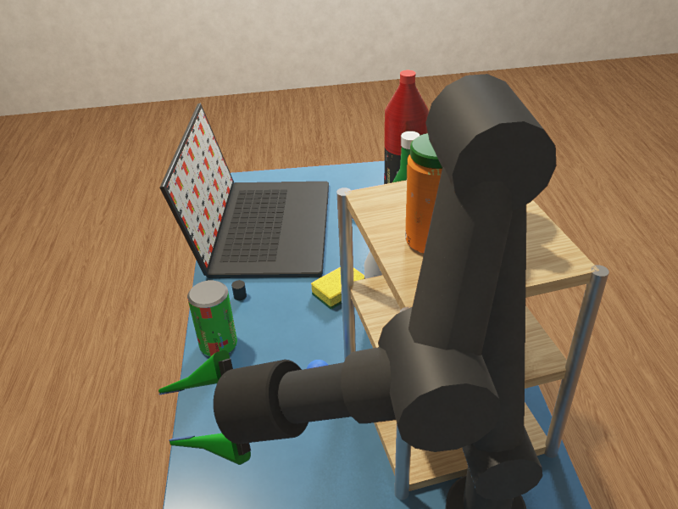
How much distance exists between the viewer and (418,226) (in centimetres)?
74.1

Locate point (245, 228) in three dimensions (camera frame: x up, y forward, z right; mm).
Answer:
(55, 1384, -199)

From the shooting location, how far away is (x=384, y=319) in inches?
35.93

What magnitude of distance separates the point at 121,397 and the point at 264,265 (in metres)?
1.016

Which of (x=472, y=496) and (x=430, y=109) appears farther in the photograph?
(x=472, y=496)

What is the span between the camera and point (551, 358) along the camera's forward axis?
84.4 centimetres

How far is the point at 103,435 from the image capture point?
1.923 m

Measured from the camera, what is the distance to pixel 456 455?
36.28 inches

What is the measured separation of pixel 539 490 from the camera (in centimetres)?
89.1

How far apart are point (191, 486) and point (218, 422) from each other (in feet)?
1.284

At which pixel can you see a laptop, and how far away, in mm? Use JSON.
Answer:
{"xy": [243, 214], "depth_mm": 1425}

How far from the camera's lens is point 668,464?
1.779 metres

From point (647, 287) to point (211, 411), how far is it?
6.153ft

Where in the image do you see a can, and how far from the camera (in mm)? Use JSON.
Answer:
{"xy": [212, 317], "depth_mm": 1049}

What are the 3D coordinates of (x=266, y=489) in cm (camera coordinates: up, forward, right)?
(-32.7, 90.8, -10.1)

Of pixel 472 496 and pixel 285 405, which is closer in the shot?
pixel 285 405

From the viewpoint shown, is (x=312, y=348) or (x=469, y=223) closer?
(x=469, y=223)

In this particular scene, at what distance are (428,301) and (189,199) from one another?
0.847 meters

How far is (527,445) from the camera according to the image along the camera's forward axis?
73.0 cm

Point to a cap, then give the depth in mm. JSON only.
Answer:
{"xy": [239, 290], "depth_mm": 1206}
